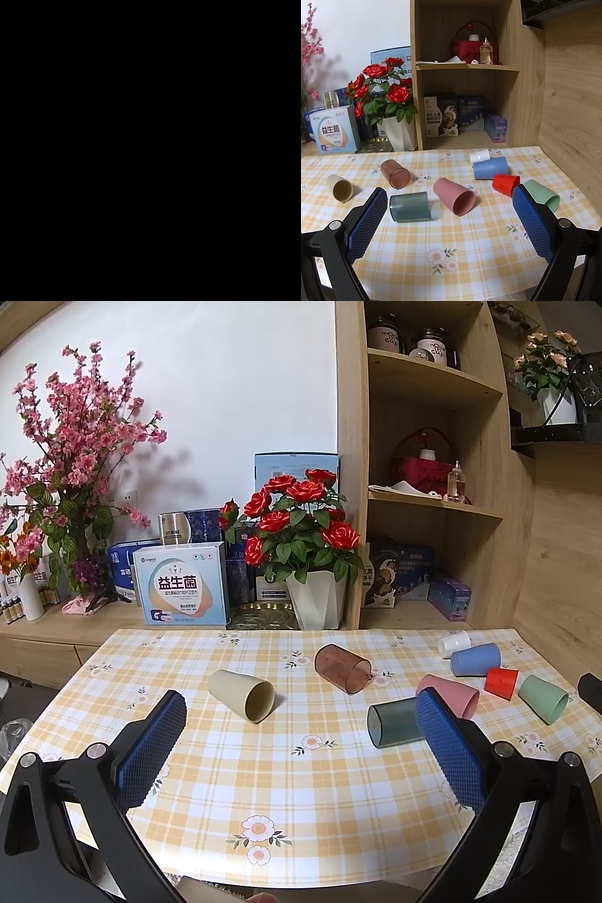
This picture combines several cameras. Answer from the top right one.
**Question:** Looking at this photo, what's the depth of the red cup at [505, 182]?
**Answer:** 44.7 centimetres

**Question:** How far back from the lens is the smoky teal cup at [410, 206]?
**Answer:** 36.5 centimetres

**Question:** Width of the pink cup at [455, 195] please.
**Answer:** 6.5 centimetres

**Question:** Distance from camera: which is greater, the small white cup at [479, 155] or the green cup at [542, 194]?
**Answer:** the small white cup

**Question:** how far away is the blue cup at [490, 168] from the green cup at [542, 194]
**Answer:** 18.6 centimetres

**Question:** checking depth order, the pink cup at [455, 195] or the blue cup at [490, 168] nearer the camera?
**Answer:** the pink cup

